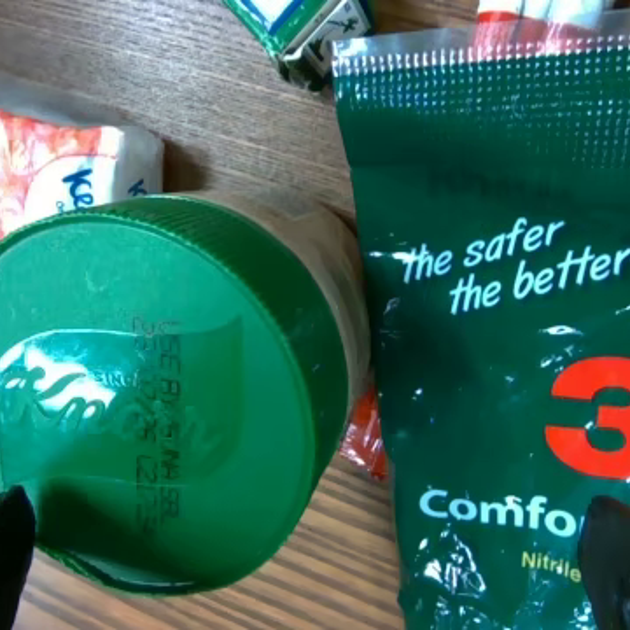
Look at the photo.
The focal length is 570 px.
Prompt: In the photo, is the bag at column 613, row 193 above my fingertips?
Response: Yes.

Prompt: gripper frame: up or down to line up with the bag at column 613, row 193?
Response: Up.

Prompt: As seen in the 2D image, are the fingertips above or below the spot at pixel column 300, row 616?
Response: Above.

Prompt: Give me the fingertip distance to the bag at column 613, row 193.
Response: Around 8.2cm.

